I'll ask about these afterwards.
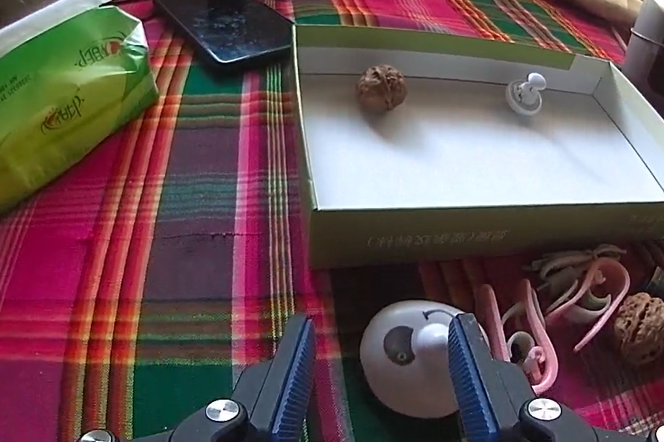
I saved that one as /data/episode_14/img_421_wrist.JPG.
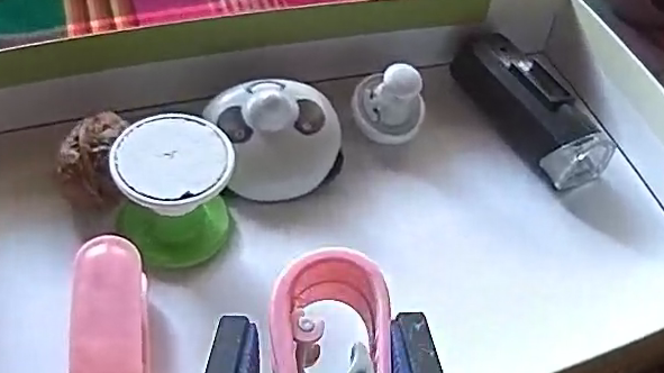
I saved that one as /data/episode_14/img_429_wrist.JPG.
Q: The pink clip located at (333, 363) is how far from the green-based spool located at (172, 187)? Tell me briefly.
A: Best guess: 7.5 centimeters.
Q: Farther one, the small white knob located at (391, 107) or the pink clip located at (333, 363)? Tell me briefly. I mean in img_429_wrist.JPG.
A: The small white knob is further away.
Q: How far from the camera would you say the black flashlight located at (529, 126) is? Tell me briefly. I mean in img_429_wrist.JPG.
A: It's 23.4 centimeters away.
